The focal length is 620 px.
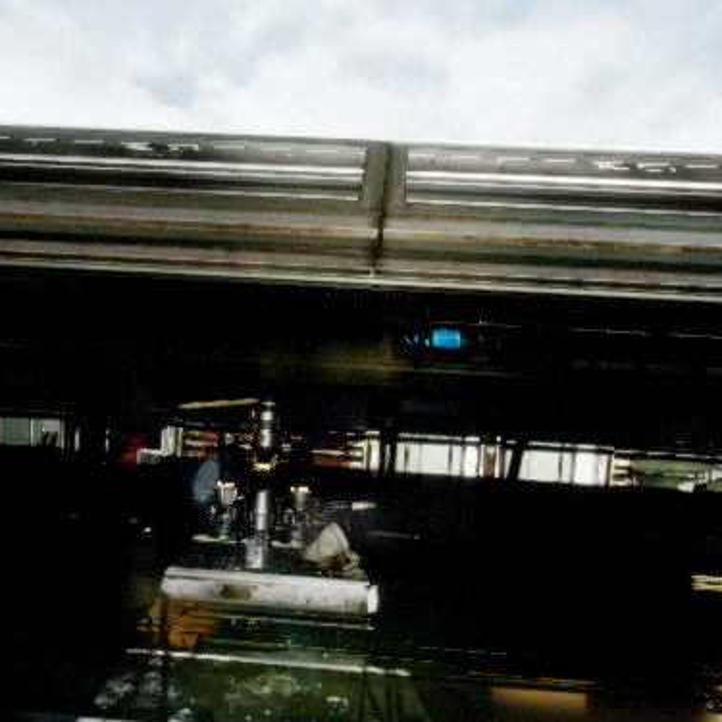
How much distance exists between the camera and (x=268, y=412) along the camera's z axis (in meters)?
8.76

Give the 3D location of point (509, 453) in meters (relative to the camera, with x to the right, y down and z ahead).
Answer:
(2.45, 1.56, 10.14)

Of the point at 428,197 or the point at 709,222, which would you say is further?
the point at 428,197

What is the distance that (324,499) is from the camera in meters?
10.1

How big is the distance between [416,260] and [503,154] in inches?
43.8

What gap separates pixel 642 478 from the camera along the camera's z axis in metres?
9.98

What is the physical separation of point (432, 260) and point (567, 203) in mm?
1864

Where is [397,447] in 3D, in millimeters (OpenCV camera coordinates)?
(606, 1477, 10212)

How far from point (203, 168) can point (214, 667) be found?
4.98m

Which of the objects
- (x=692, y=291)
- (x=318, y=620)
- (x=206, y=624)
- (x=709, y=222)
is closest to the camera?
(x=692, y=291)

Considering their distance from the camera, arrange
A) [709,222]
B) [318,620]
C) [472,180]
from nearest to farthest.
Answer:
1. [709,222]
2. [472,180]
3. [318,620]

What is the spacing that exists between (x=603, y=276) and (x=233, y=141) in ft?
6.27

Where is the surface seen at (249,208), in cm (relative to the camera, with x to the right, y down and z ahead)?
(-46, -61, 263)

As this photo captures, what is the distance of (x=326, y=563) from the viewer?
890 cm

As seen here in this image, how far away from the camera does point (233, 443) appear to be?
8829 mm

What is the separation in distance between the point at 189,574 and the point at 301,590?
5.19 feet

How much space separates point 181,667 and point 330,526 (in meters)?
3.74

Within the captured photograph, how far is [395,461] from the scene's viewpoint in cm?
1019

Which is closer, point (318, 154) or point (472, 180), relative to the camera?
point (472, 180)

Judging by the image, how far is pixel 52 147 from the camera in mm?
5134

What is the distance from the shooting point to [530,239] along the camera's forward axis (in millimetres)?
2465

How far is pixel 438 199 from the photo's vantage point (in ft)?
12.8

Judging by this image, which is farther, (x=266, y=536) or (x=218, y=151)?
(x=266, y=536)
